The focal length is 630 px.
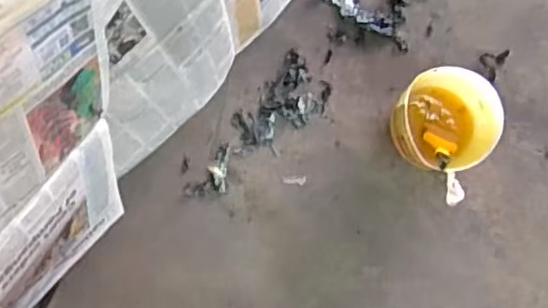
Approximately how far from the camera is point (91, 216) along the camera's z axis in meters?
0.923

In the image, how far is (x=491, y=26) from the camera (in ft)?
3.796

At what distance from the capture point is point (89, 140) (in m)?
0.768

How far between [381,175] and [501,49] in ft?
1.054

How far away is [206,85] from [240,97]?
0.686 feet

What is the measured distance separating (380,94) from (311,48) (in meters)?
0.155

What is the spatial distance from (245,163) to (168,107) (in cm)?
29.6

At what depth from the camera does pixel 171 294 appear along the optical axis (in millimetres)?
1169

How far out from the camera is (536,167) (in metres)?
1.130

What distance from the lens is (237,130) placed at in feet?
3.840

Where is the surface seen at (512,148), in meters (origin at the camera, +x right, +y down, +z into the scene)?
(0.436, -0.011, 1.134)

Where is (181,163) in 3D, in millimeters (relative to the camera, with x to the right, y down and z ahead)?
(-170, 18, 1169)

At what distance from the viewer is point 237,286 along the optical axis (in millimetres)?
1165

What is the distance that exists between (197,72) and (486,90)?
449 mm

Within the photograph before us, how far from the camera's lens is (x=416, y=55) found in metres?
1.162

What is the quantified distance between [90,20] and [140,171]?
23.07 inches

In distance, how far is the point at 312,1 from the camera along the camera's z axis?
3.856 feet

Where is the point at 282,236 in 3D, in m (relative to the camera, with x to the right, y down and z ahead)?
(0.016, 0.154, 1.165)
